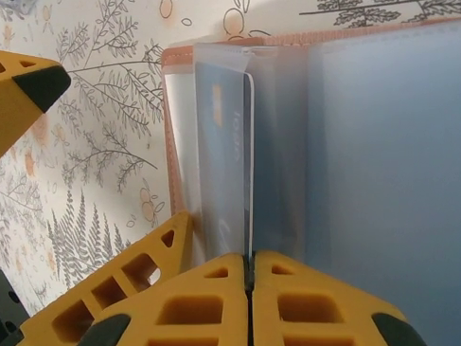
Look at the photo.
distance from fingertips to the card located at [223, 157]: 0.030m
